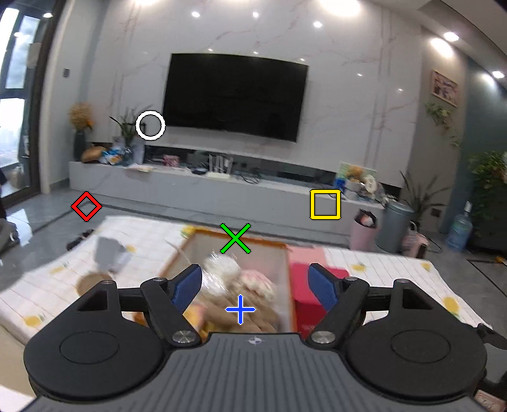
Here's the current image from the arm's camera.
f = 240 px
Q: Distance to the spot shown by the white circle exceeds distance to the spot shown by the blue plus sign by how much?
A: About 161 centimetres
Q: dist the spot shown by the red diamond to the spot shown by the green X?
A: About 182 centimetres
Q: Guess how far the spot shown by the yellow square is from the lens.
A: About 187 centimetres
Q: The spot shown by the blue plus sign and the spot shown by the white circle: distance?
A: About 209 centimetres
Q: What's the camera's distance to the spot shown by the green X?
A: About 53 centimetres
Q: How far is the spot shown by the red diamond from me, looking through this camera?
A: About 169 centimetres
